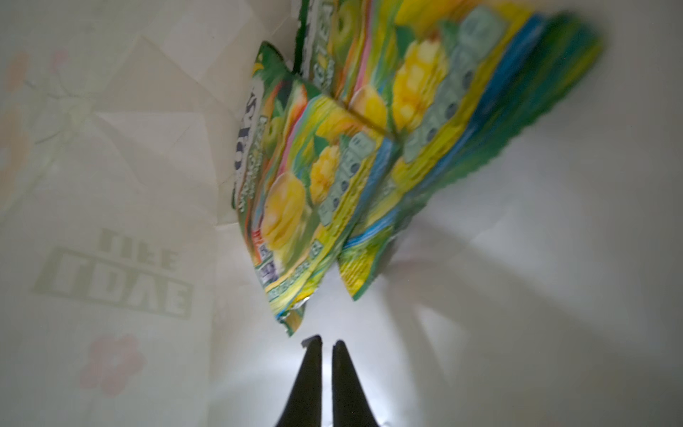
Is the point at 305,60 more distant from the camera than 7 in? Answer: no
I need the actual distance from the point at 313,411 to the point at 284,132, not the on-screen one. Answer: about 4.5 in
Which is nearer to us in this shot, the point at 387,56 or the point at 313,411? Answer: the point at 313,411
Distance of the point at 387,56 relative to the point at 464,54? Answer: about 1.2 in
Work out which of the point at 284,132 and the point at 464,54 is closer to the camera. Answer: the point at 464,54
